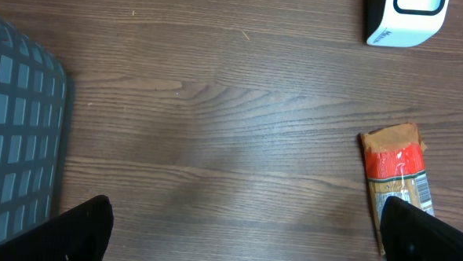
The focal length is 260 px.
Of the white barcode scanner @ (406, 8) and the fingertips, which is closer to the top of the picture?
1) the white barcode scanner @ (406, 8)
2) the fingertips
1
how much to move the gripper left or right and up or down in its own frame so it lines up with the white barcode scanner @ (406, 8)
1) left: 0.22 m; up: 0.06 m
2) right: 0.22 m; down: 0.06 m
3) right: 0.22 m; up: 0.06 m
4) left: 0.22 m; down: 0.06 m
3
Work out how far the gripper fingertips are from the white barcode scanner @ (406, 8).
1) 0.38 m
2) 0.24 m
1
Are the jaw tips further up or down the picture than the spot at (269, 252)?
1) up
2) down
1
